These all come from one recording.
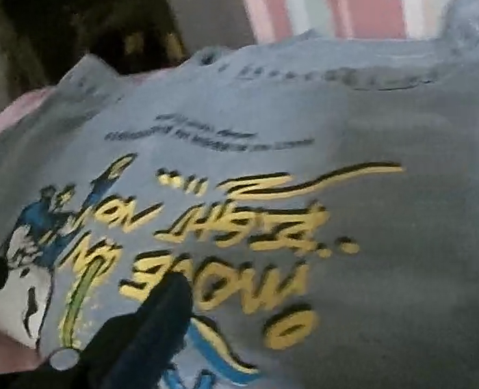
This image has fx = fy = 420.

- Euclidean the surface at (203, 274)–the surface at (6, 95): 82.9 centimeters
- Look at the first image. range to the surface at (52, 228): 26.0 centimeters
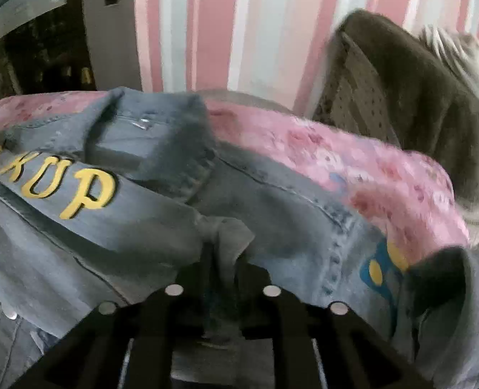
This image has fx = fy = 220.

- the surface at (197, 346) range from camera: 9.4 centimeters
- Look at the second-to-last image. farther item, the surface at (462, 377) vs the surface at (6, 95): the surface at (6, 95)
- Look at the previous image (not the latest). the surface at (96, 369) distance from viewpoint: 7.6 centimeters
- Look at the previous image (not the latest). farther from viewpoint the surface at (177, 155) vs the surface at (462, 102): the surface at (177, 155)
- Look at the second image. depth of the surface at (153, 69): 66.3 centimeters
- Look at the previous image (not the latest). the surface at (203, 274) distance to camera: 18.5 centimeters
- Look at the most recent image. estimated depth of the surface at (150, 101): 22.3 centimeters
